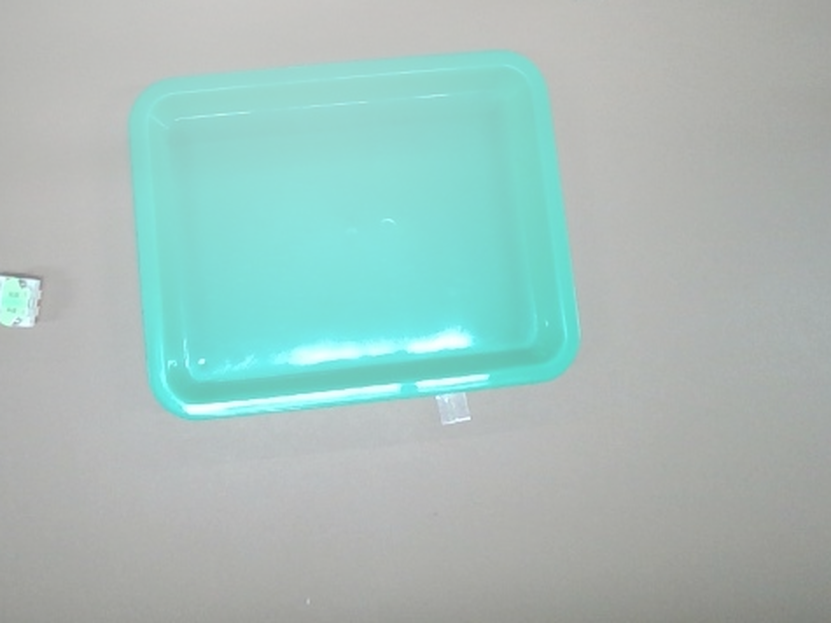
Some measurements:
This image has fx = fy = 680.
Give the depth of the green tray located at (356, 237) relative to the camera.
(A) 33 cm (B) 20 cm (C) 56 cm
C
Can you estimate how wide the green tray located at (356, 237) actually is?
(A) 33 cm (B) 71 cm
A
